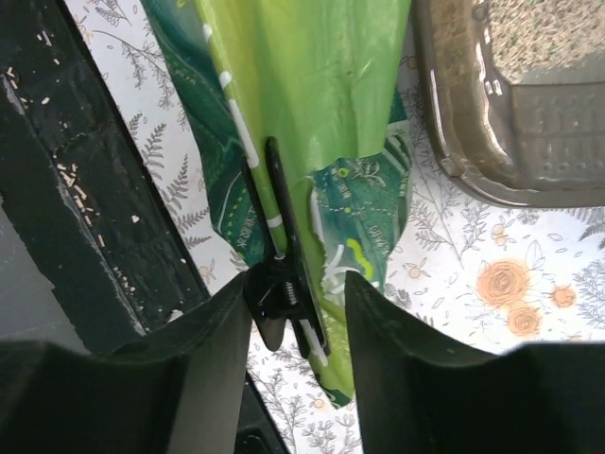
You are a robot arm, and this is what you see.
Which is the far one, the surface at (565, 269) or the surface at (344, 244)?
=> the surface at (565, 269)
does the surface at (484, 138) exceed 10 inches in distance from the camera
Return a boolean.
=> false
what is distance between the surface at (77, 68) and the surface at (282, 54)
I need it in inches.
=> 9.1 inches
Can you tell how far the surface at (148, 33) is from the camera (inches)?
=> 10.9 inches
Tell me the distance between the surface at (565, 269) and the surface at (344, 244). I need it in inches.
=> 9.4 inches
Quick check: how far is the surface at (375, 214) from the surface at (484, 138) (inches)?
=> 3.0 inches
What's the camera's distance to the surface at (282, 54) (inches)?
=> 5.3 inches
